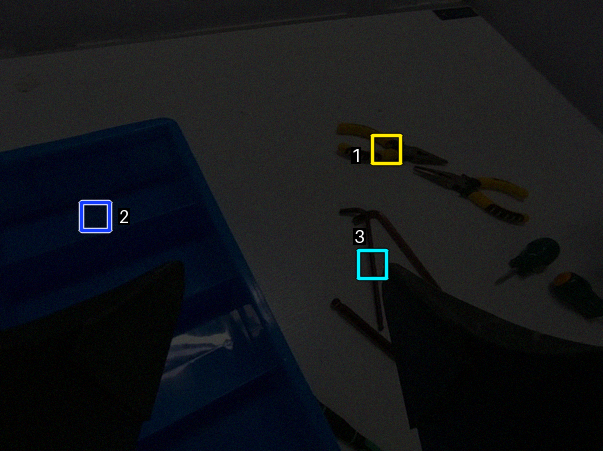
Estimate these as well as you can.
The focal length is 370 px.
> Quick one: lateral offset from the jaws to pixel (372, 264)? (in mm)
right by 93
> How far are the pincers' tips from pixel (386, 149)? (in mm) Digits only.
394
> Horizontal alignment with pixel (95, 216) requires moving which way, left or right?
left
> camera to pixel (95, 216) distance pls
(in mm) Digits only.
383
